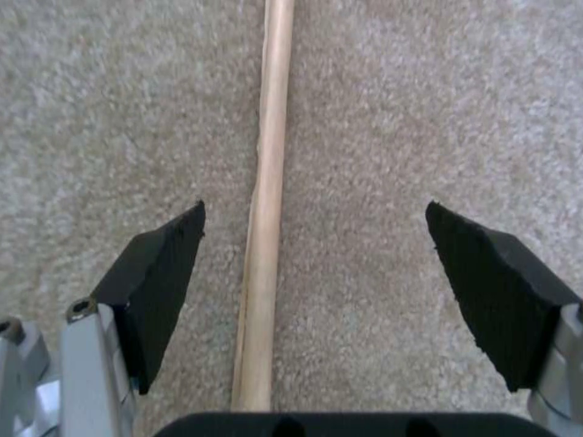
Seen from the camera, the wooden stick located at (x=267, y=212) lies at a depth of 5.7 inches.
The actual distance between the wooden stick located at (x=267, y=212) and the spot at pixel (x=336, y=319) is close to 2.1 inches.
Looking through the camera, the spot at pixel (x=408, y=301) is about 6.2 inches away.
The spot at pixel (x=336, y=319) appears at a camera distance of 6.0 inches.
